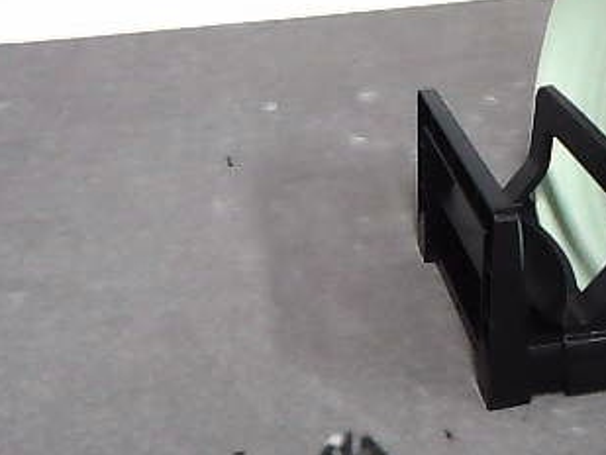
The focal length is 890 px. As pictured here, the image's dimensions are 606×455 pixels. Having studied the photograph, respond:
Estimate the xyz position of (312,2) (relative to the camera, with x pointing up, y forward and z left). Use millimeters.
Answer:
(187, 758, -9)

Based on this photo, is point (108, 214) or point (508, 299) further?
point (108, 214)

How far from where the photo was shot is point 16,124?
23.38 inches

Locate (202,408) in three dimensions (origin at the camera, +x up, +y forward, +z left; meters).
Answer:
(-0.067, 0.327, 0.037)

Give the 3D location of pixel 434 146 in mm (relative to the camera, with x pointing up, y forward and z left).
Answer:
(34, 367, -54)

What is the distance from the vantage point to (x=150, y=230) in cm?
45.3

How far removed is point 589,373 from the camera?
31.5cm

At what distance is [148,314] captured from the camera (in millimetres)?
386

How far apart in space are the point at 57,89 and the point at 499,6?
13.76 inches

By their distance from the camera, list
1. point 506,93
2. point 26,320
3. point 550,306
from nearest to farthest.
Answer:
point 550,306
point 26,320
point 506,93

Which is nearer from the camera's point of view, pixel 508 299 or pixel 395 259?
pixel 508 299

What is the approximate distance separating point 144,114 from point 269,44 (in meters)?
0.148

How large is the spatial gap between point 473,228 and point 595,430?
0.269 ft

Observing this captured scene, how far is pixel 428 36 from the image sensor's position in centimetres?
68.3

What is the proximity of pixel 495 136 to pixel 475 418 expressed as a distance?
0.810 feet

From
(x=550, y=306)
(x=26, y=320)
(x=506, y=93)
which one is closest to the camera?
(x=550, y=306)

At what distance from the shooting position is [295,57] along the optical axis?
0.664 m

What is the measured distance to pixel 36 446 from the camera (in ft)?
1.041

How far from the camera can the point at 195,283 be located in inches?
15.91

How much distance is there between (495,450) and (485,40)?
0.431m

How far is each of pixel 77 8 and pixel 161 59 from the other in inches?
4.35

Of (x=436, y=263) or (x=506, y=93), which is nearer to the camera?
(x=436, y=263)

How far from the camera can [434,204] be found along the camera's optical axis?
1.284 ft
